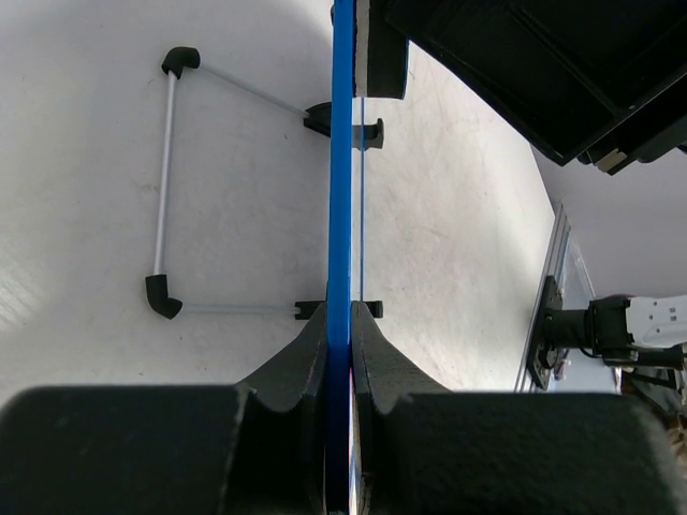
Say the depth of the point at (529, 274). Report lengths in cm. Answer in JSON.
Answer:
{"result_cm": 67}
I'd like the distance from the camera to the point at (603, 168). Report lengths in cm. Answer in JSON.
Answer:
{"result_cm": 15}
The point at (332, 204) is how far from the camera? Report lengths in cm. Answer in JSON.
Answer:
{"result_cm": 11}
Tell me how far into the scene the point at (84, 197) sits, measured from the camera. Report lengths in cm. Answer in JSON.
Answer:
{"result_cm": 21}
distance from camera to the point at (453, 223)? Report lengths in cm. Answer in JSON.
Answer:
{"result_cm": 49}
What's the as-the-crow-flies distance from the point at (341, 456) to the point at (604, 45)? Report lengths in cm. Answer in JSON.
Answer:
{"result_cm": 14}
depth check: the point at (341, 456) vs the point at (604, 45), which is farther
Answer in JSON.
Answer:
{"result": "point at (604, 45)"}
